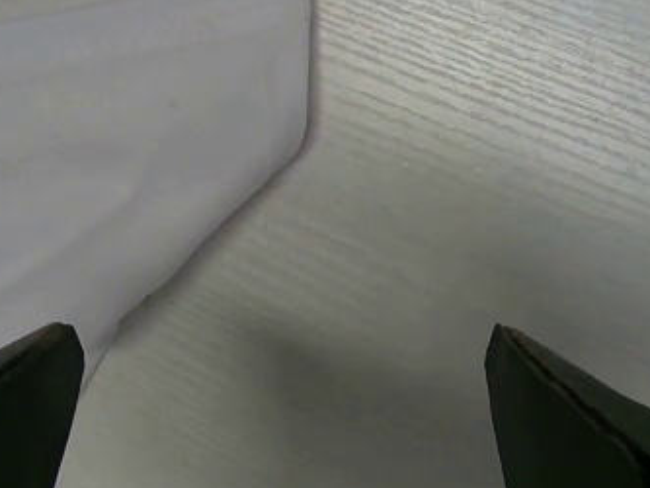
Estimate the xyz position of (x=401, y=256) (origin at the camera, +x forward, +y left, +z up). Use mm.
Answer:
(221, -22, -4)

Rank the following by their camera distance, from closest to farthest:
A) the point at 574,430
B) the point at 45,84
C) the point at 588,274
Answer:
1. the point at 574,430
2. the point at 588,274
3. the point at 45,84

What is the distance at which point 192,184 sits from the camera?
23.1cm

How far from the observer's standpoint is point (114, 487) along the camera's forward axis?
9.85 inches

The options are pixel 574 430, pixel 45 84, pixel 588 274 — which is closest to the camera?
pixel 574 430

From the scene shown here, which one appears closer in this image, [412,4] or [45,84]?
[412,4]

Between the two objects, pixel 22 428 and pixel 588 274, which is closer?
pixel 22 428

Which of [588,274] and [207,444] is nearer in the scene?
[588,274]

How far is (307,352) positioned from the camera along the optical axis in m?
0.230

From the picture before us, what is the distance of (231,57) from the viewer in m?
0.223

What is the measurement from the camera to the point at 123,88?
0.231 meters

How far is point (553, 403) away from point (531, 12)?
0.129 m

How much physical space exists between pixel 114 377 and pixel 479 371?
115 mm

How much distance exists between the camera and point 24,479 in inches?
4.69

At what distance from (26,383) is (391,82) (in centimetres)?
13.4

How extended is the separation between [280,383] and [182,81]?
0.313ft

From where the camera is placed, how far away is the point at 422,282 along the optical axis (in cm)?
22.0

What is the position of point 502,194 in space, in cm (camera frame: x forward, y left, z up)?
(21.3, -4.9, 1.4)

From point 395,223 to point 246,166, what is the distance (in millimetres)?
47

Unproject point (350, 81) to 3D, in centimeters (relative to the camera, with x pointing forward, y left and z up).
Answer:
(21.8, -0.7, 4.6)

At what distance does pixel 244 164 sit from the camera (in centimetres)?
22.6

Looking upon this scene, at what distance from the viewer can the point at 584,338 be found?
21.3 centimetres

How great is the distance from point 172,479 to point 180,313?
2.18 inches
